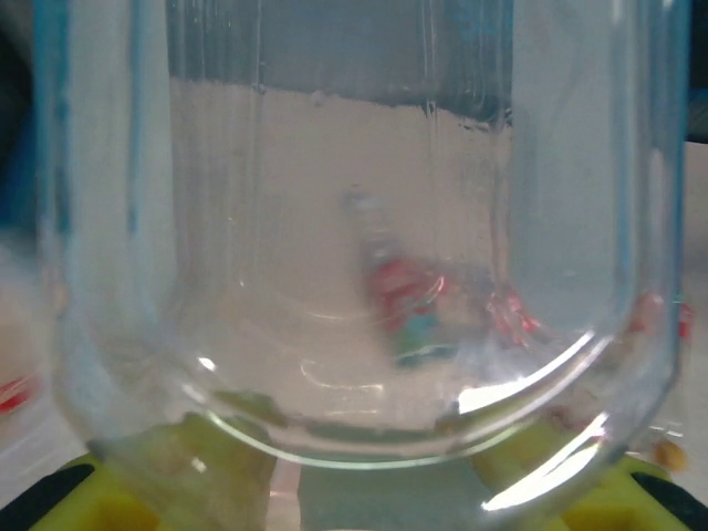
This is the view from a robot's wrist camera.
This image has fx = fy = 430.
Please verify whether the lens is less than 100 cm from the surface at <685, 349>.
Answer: yes
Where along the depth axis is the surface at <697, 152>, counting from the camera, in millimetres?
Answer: 714 mm
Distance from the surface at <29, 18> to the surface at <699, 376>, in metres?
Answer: 0.948 m
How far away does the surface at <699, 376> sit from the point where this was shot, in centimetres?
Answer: 53.8 cm
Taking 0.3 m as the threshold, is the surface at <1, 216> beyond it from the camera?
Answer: yes
